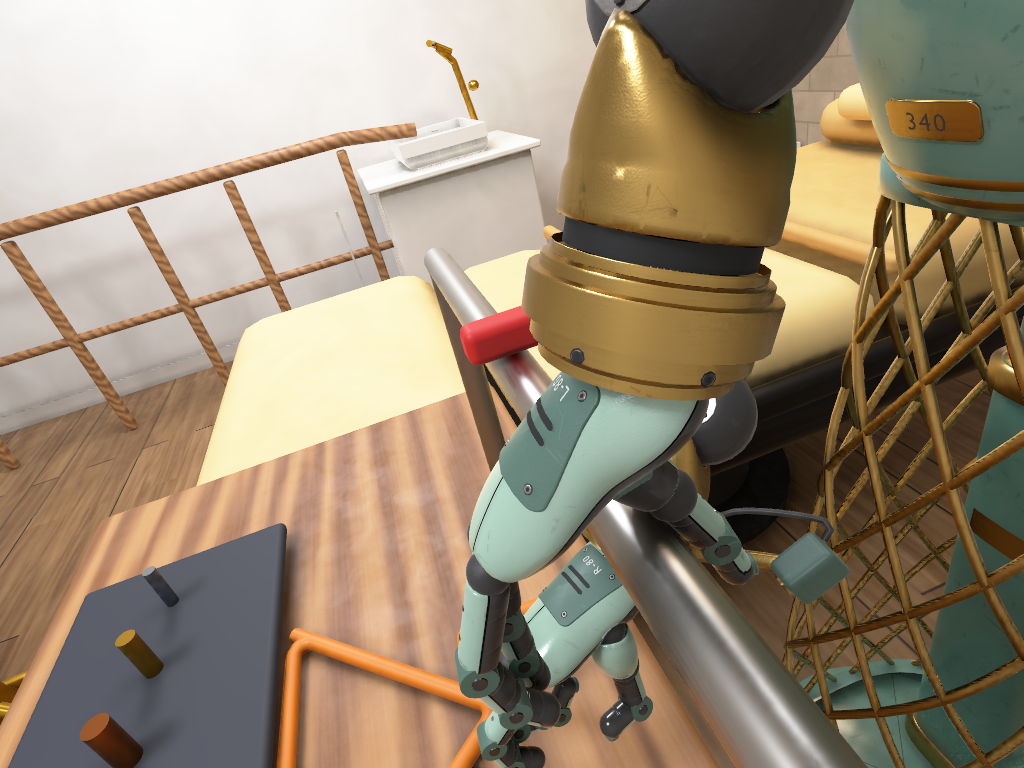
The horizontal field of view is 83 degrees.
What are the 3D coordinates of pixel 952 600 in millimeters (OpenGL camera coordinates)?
(361, -178, -471)

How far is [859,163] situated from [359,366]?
141.6 centimetres

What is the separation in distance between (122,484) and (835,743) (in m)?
2.86

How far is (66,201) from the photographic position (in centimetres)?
277.8

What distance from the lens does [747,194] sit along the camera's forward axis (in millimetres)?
120

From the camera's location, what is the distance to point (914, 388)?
45.3cm

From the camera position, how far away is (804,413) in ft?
3.58

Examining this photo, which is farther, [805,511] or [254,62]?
[254,62]

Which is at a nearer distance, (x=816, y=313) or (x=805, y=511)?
(x=816, y=313)

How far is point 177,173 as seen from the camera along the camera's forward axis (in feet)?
9.39

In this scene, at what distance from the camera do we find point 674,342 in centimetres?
12.2

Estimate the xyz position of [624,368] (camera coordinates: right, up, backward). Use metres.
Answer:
(0.025, 0.003, -0.129)

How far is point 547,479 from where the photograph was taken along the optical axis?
0.512 feet

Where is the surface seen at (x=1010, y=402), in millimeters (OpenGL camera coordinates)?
(471, -17, -543)

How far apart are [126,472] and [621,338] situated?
2928 millimetres

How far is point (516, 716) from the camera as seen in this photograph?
0.20 metres

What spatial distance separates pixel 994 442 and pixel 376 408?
0.84m

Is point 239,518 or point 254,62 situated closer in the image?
point 239,518

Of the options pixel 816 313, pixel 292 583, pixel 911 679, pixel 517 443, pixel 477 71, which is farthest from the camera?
pixel 477 71

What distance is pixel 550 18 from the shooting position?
3.04 m

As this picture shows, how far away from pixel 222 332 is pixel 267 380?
2355 millimetres

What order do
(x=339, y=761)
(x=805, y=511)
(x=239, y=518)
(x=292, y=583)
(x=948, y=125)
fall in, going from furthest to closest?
(x=805, y=511) → (x=239, y=518) → (x=292, y=583) → (x=339, y=761) → (x=948, y=125)

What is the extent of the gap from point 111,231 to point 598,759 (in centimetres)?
339.8
